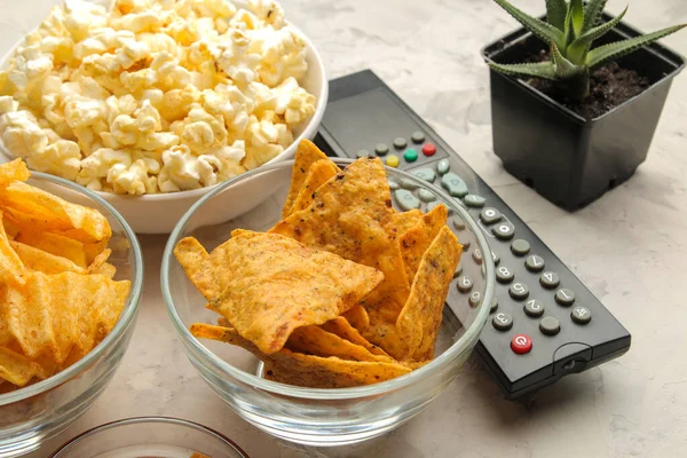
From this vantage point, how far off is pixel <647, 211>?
61.2cm
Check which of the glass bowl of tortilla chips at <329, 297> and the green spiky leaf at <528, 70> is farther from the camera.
the green spiky leaf
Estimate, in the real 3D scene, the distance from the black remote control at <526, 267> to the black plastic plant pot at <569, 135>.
6.8cm
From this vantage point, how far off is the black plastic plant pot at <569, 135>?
58.7cm
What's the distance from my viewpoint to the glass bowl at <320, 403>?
47.2cm
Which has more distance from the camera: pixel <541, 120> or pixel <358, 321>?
pixel <541, 120>
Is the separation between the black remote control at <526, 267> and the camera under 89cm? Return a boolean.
true
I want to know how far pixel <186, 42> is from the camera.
60.2cm
